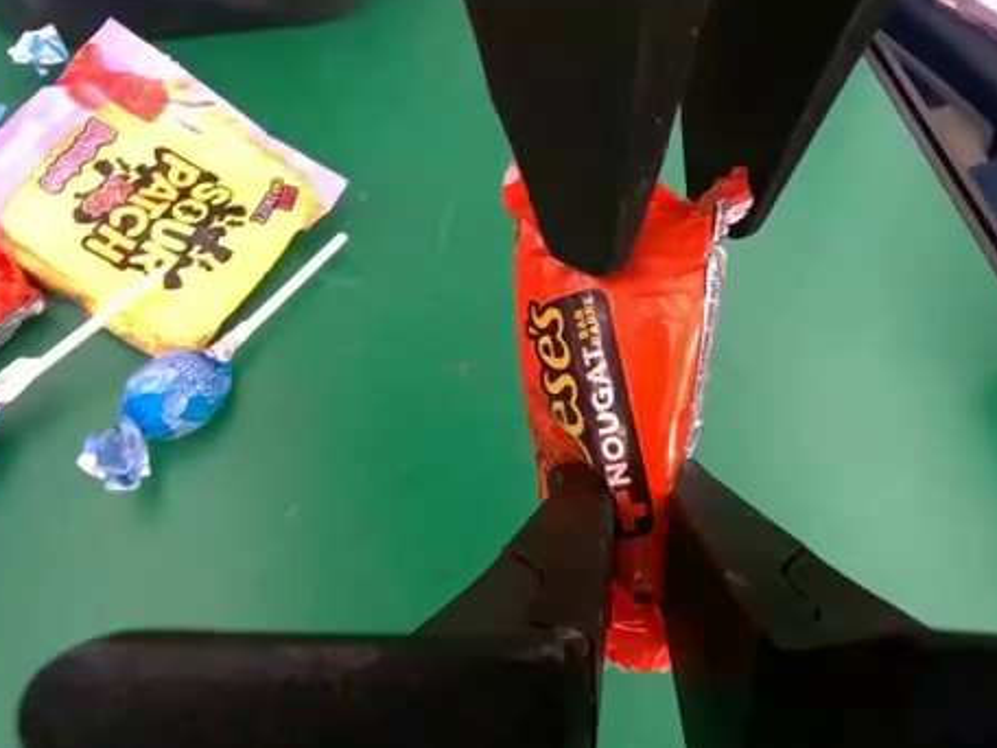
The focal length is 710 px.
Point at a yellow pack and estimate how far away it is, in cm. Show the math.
Position in the image: (151, 195)
Edges: (64, 137), (249, 291)
Apparent size = √((249 − 64)² + (291 − 137)²) = 241 px
Physical size ≈ 6.1 cm
Depth = focal length × physical size / apparent size = 710 × 6.1 / 241 = 18.0 cm
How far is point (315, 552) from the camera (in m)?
0.173
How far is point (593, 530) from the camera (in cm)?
7.9
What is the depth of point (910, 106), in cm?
32.4
